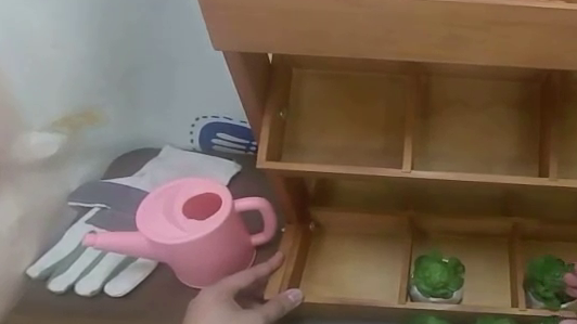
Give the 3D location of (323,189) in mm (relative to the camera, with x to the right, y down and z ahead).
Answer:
(49, 43, 735)

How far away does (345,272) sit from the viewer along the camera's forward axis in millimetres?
626

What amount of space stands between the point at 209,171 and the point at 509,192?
425mm

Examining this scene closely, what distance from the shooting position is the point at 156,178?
2.638 ft

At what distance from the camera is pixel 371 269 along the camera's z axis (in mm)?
617

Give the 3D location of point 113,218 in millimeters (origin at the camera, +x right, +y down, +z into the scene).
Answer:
(-219, 83, 759)

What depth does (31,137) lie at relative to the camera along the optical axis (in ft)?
2.396

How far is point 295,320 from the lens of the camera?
592mm

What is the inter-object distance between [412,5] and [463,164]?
0.214 metres

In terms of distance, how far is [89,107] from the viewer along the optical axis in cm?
72.8

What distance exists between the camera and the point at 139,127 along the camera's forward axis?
31.10 inches

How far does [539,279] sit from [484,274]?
0.103 m

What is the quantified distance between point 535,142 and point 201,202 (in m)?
0.356

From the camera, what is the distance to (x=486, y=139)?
1.537ft

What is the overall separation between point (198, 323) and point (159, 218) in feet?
0.431

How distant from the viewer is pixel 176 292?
67.0 centimetres

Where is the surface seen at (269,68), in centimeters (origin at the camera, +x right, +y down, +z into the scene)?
(-1.6, -9.5, 49.2)
